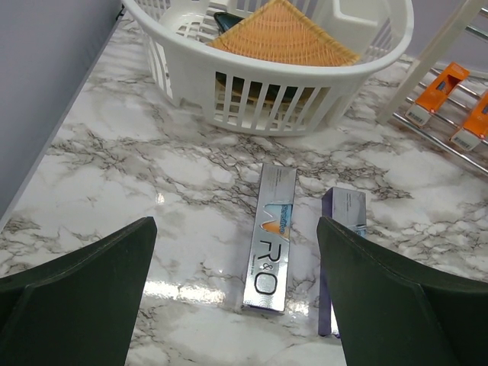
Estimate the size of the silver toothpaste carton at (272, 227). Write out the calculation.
True size ~ 18.4 cm
Endpoints: (263, 310), (280, 166)
Size in pixels = sqrt((280 - 263)**2 + (310 - 166)**2) = 145 px
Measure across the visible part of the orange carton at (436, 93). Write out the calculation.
True size ~ 3.5 cm
Endpoints: (428, 86), (444, 100)
Size in pixels = sqrt((444 - 428)**2 + (100 - 86)**2) = 21 px
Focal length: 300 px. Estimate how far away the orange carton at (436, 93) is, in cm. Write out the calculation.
Depth = focal length * true size / size in pixels = 300 * 3.5 / 21 = 50.0 cm
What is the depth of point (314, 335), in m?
0.353
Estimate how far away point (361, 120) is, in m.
0.528
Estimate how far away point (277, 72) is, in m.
0.327
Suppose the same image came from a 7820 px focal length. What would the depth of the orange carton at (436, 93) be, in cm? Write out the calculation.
Depth = focal length * true size / size in pixels = 7820 * 3.5 / 21 = 1303.3 cm
